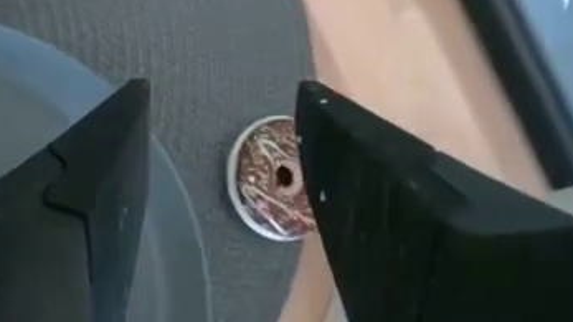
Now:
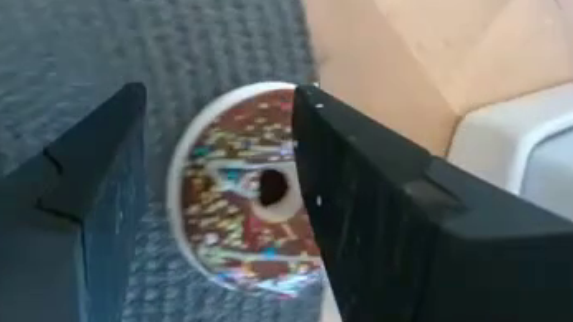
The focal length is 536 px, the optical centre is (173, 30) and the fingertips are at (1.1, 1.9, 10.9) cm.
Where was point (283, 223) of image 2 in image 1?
[290, 196]
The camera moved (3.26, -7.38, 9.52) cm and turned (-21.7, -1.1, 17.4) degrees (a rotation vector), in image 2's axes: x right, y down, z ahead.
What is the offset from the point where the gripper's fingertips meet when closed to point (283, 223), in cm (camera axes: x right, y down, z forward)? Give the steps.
Match in image 1: (290, 196)
Lens distortion: small
Without the rotation = (290, 196) rotated by (21.7, 1.1, -17.4) degrees = (310, -52)
Parallax in y = -52 - 223 = -275 px
Pixels from centre = -52 - 30 = -82 px
Depth = (focal length * move down - pixels from centre * move ahead) / parallax = (536 * (-7.38) - (-82) * 9.52) / (-275) = (-3955.68 - (-780.64)) / (-275) = -3175.04 / (-275) = 11.5 cm
Right of the camera = (x - centre x) * depth / focal length = (283 - 173) * 11.5 / 536 = 2.4 cm
Down from the camera = (y - centre y) * depth / focal length = (223 - 30) * 11.5 / 536 = 4.1 cm
Offset = (right, down, depth) - fingertips = (2.4, 4.1, 11.5) - (1.1, 1.9, 10.9) = (1.3, 2.2, 0.6) cm
Between the fingers? no
